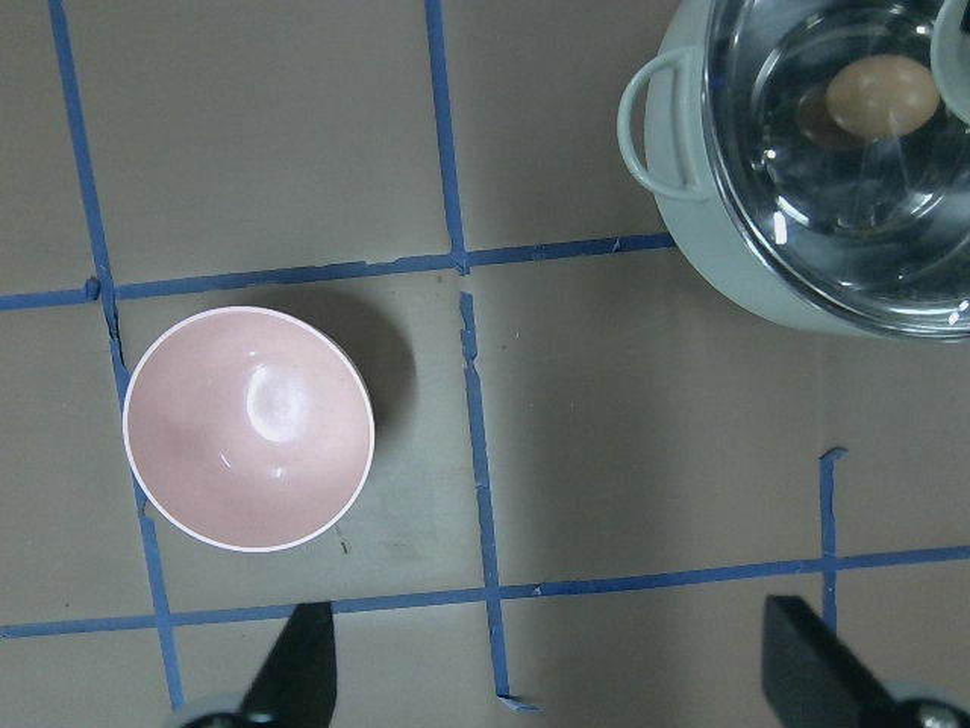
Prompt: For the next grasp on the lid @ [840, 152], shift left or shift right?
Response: Right for the lid @ [840, 152].

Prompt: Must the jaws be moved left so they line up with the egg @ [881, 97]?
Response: Nope

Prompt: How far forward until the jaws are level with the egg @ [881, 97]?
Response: 22.5 cm.

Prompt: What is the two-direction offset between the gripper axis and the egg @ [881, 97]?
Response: It's 19.3 cm right and 17.6 cm up.

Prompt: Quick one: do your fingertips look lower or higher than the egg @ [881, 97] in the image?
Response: In the image, the fingertips appear lower than the egg @ [881, 97].

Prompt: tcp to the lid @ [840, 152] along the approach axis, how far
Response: 26.0 cm ahead.

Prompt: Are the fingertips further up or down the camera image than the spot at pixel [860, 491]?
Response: The fingertips are further down in the camera image.

